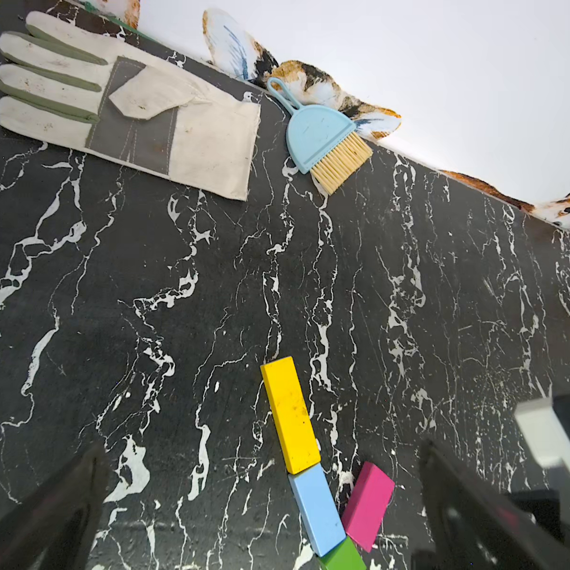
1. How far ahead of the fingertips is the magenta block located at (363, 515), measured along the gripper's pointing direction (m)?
About 0.102 m
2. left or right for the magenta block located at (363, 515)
Right
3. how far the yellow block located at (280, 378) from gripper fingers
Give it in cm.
About 20.4 cm
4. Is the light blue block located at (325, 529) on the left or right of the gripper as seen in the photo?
Right
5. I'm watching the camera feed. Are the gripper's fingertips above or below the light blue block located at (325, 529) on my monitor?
Above
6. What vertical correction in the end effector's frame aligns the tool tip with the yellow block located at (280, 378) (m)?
0.123 m down
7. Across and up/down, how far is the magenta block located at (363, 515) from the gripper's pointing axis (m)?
0.087 m to the right and 0.218 m down
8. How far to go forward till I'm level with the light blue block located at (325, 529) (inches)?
About 3.5 in
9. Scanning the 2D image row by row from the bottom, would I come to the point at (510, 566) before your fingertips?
Yes
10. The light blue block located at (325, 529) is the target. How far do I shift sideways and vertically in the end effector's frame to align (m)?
0.050 m to the right and 0.212 m down
